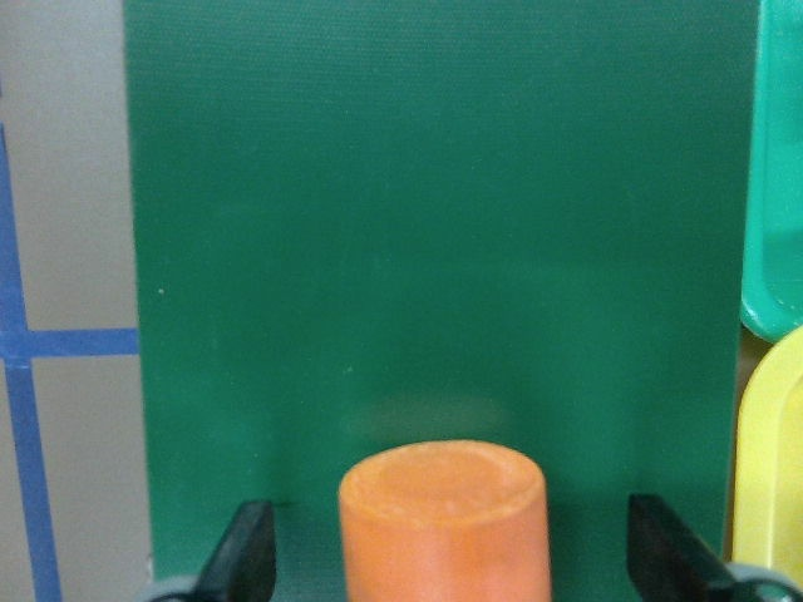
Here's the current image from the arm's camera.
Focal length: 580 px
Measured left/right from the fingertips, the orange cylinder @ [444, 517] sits 0.3 cm to the left.
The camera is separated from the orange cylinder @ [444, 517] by 12.0 cm.
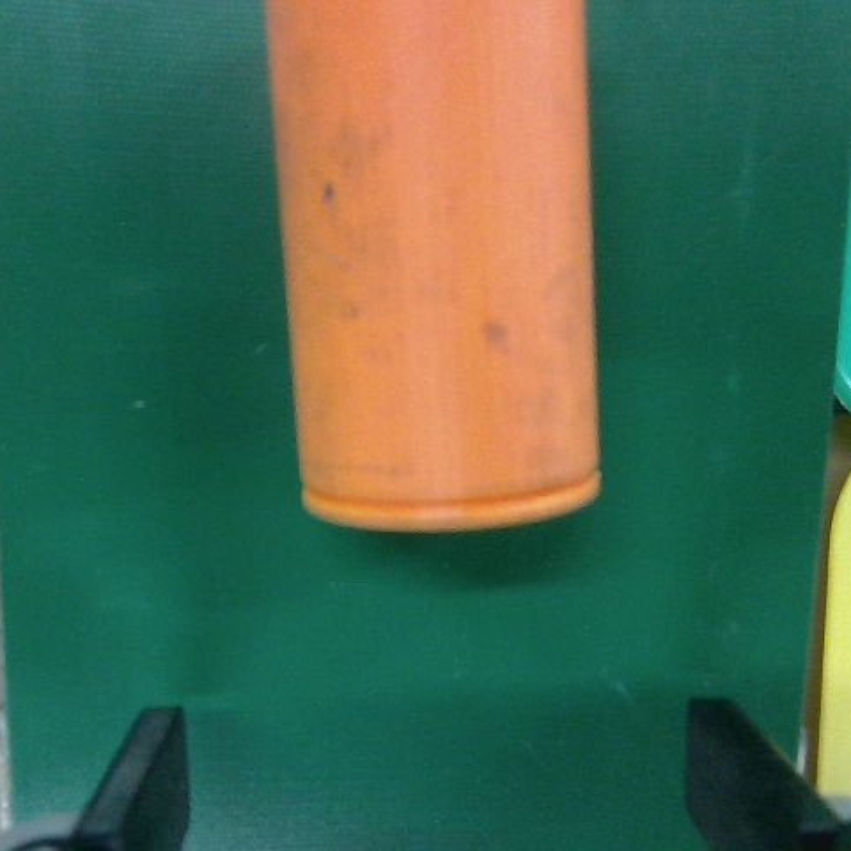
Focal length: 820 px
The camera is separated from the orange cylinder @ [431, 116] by 10.8 cm.
